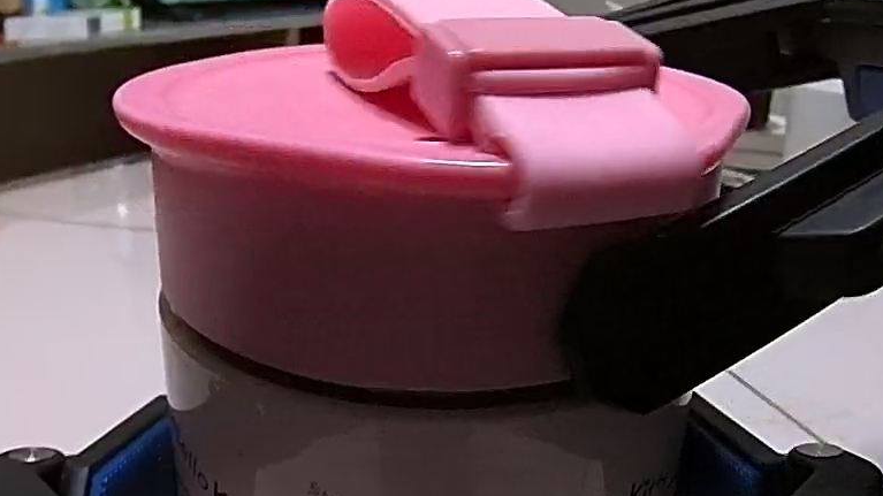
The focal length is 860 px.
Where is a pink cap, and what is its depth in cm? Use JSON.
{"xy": [385, 206], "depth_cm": 8.2}
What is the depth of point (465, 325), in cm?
8.5
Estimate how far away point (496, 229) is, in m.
0.082
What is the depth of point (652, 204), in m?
0.088
